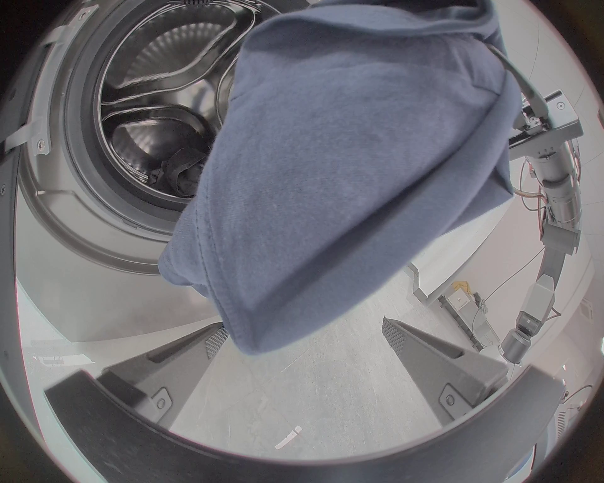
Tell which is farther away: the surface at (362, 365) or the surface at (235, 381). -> As for the surface at (362, 365) and the surface at (235, 381), the farther away is the surface at (362, 365).
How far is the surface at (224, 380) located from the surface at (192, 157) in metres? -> The distance of the surface at (224, 380) from the surface at (192, 157) is about 0.49 metres.
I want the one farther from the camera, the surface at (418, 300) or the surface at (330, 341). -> Checking the surface at (418, 300) against the surface at (330, 341), the farther from the camera turns out to be the surface at (418, 300).
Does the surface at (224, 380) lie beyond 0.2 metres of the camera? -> Yes.
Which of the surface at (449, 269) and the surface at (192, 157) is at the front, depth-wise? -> Between the surface at (449, 269) and the surface at (192, 157), the one that comes first in depth is the surface at (192, 157).
